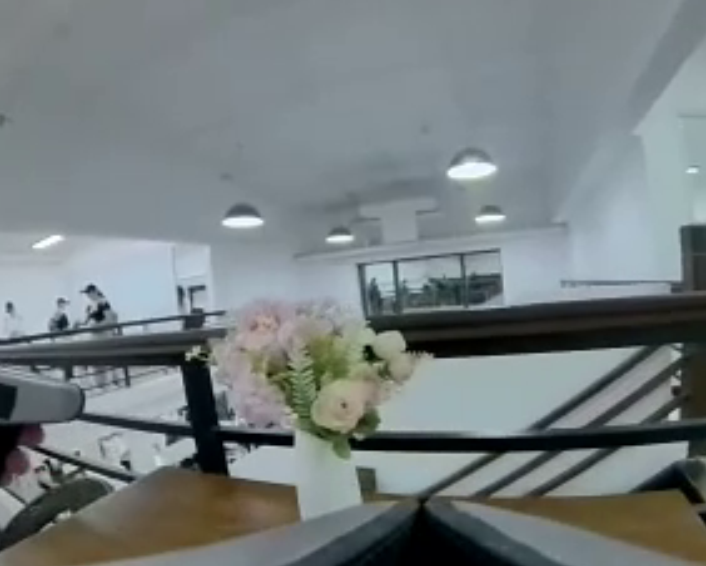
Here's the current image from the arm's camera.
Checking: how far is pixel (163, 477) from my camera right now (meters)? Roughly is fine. It's about 0.72 m away.
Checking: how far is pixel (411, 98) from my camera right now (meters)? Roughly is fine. It's about 4.10 m away.
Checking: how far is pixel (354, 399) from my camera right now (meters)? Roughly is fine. It's about 0.31 m away.
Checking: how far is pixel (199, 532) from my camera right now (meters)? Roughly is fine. It's about 0.51 m away.
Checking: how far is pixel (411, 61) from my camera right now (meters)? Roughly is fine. It's about 3.47 m away.
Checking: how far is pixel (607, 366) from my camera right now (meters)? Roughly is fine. It's about 1.64 m away.
